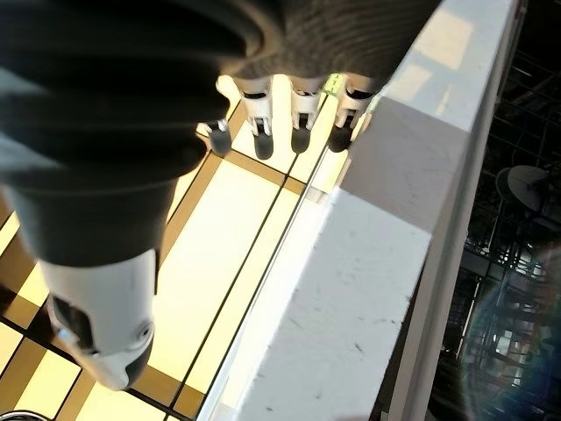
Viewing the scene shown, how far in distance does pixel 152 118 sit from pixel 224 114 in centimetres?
1.9

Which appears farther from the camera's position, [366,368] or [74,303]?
[366,368]

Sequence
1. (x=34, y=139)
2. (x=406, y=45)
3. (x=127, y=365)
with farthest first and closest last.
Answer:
(x=127, y=365)
(x=406, y=45)
(x=34, y=139)

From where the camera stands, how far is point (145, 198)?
0.211 ft

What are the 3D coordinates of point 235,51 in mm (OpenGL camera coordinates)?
(-7, 36, -58)

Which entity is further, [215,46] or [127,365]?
[127,365]

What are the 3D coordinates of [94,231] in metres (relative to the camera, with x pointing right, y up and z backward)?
(-0.040, -0.002, -0.064)

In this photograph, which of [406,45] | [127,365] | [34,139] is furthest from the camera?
[127,365]

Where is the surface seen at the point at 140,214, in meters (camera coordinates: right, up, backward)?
(-0.030, 0.002, -0.066)

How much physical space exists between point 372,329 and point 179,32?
11.8 centimetres

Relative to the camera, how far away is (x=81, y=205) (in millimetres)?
58

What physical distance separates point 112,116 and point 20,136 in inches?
0.66

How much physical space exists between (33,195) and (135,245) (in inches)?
0.91

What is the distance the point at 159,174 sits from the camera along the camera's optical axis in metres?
0.062

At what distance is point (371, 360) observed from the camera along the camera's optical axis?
0.113 m

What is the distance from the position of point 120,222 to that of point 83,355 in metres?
0.052

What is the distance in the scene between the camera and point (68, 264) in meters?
0.068

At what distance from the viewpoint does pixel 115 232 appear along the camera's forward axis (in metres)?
0.066

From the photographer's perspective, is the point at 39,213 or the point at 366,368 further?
the point at 366,368

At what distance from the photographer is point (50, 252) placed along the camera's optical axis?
6.5 centimetres

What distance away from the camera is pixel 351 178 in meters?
0.127

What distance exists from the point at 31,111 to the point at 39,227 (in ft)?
0.085

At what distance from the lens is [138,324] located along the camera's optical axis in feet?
0.288
